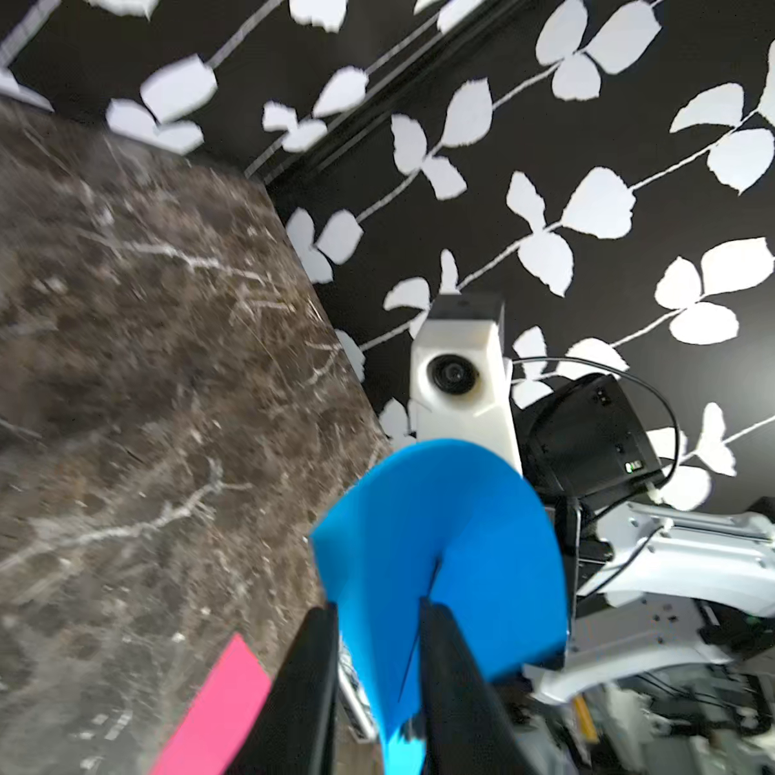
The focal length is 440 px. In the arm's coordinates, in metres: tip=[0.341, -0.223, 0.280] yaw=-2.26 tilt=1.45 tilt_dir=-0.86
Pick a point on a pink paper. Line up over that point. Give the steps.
Pink paper: at (216, 724)
Going straight down, the gripper lands: left of the picture
Offset right in the picture ≈ 0.164 m
Offset up in the picture ≈ 0.055 m
Picture right, in the arm's axes = (cos(yaw), sin(yaw)) = (cos(-2.26), sin(-2.26)) = (-0.636, -0.772)
Picture up, in the arm's axes = (-sin(yaw), cos(yaw)) = (0.772, -0.636)
Move = offset right × picture right + offset up × picture up = 0.164 × (-0.636, -0.772) + 0.055 × (0.772, -0.636) = (-0.062, -0.162) m
Goal = tip + move = (0.341, -0.223) + (-0.062, -0.162) = (0.279, -0.385) m
Distance to move = √((-0.062)² + (-0.162)²) = 0.173 m
Lined up to begin with (within 0.02 m)? 0.173 ≥ 0.02, so no
